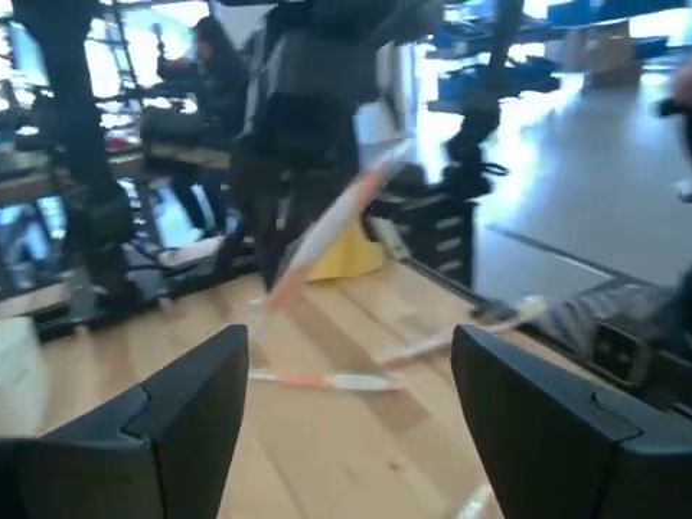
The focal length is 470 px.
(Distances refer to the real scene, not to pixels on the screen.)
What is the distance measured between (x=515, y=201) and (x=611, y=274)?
104.5cm

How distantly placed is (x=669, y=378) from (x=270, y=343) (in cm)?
35.9

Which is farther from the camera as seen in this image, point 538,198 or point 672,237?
point 538,198

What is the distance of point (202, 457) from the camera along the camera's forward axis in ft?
0.236

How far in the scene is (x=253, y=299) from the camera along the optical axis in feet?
1.983

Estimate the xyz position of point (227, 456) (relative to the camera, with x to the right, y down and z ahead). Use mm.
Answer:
(-22, 37, 85)

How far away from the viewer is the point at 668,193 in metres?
2.929

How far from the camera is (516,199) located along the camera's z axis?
3.142 metres

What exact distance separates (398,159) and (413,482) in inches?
8.91

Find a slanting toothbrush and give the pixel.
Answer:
(335,222)

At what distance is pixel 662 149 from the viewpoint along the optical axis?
3701 mm

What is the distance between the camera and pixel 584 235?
8.372 ft

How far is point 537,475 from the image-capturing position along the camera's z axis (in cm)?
7.6

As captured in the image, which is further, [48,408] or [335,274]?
[335,274]

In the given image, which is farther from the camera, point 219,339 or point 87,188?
point 87,188

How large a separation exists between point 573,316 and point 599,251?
85.35 inches

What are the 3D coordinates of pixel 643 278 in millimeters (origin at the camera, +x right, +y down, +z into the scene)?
(1298, 86, 2115)

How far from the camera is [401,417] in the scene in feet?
1.287
